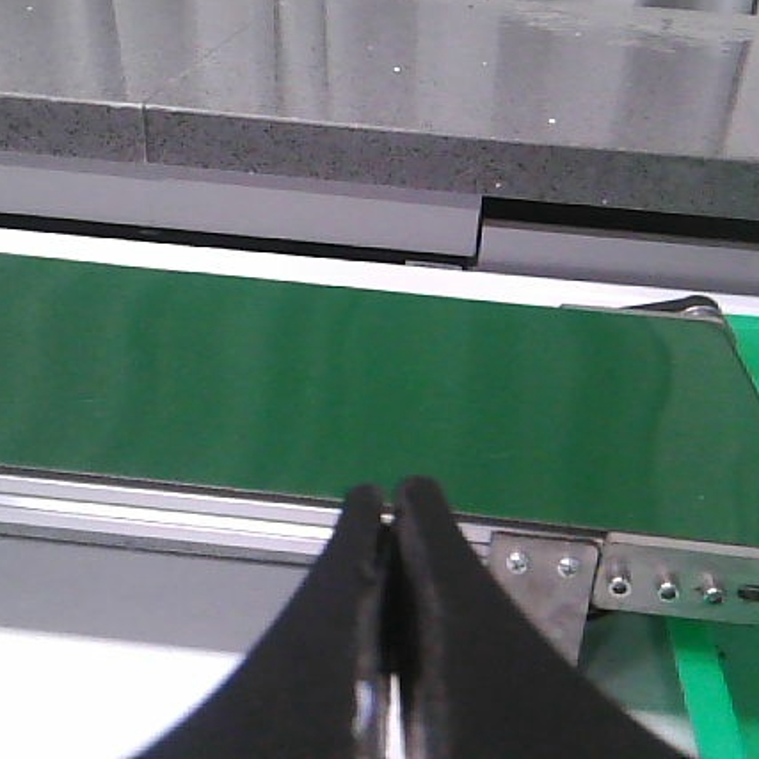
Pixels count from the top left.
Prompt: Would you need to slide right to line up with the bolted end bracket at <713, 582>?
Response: yes

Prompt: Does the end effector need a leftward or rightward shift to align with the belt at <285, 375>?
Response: left

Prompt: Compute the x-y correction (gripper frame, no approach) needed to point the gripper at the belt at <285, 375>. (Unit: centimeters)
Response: left 4.4; down 7.1

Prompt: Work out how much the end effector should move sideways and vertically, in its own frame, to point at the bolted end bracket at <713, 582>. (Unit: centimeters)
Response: right 9.6; down 10.1

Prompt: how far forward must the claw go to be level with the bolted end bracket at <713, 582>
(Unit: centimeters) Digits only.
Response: 12.6

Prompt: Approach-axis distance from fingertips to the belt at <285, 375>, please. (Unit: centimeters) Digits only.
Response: 21.0

